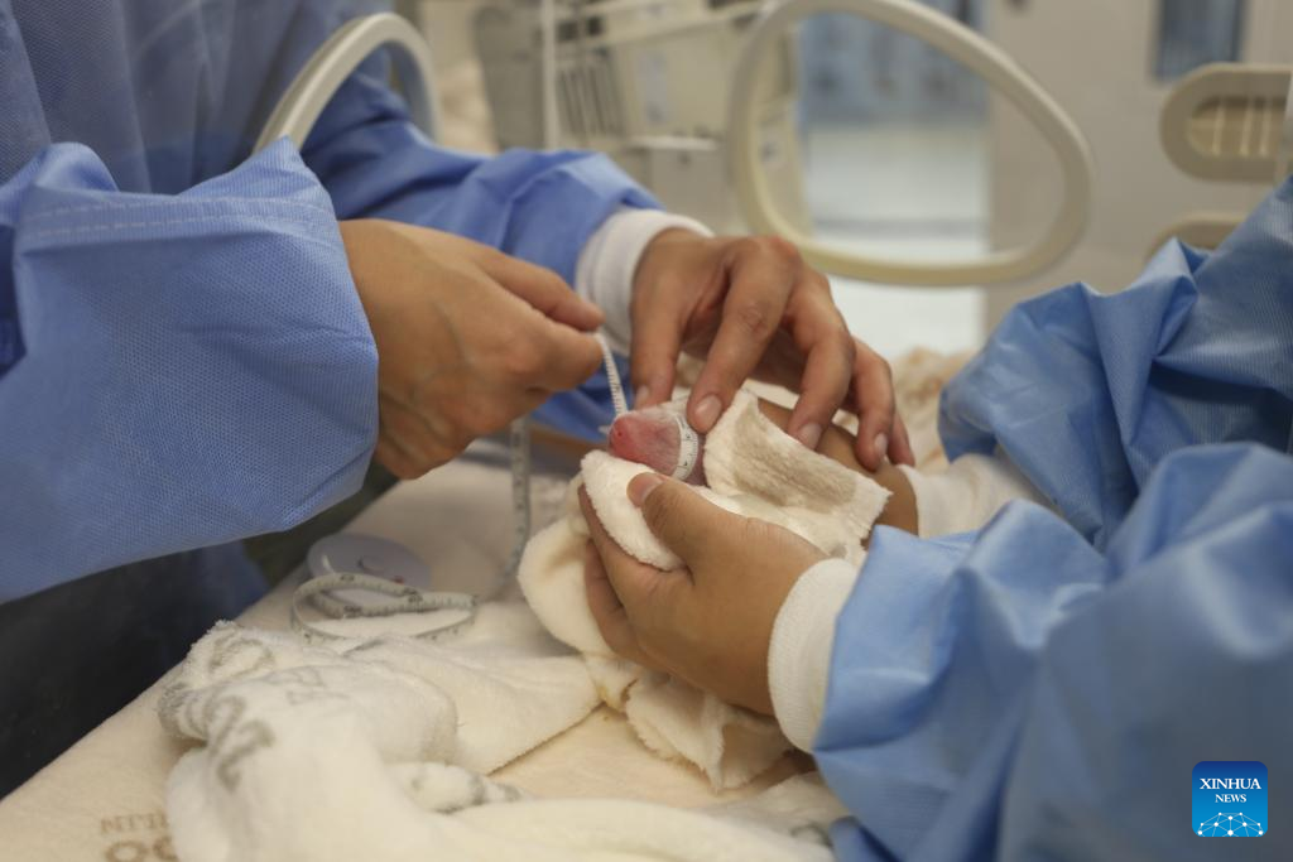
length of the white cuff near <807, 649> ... 2.6 inches
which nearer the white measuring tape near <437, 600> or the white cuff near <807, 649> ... the white cuff
